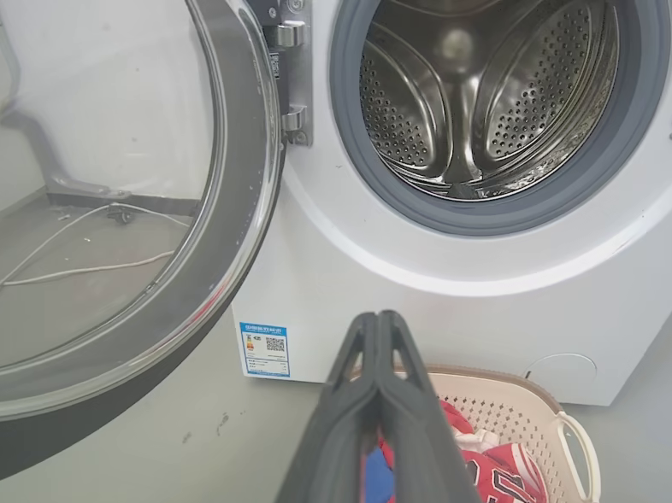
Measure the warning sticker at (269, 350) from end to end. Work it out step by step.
Physical size ≈ 7.0 cm
Edge pixels: (242, 350), (287, 350)
Size in pixels = 287 − 242 = 45 px
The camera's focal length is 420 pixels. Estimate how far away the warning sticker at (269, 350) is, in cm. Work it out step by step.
Depth = focal length × physical size ÷ size in pixels = 420 × 7.0 ÷ 45 = 65.3 cm
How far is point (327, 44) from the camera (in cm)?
40.8
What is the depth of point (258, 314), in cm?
59.5
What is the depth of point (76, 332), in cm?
29.0
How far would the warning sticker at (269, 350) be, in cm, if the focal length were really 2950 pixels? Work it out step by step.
Depth = focal length × physical size ÷ size in pixels = 2950 × 7.0 ÷ 45 = 458.9 cm
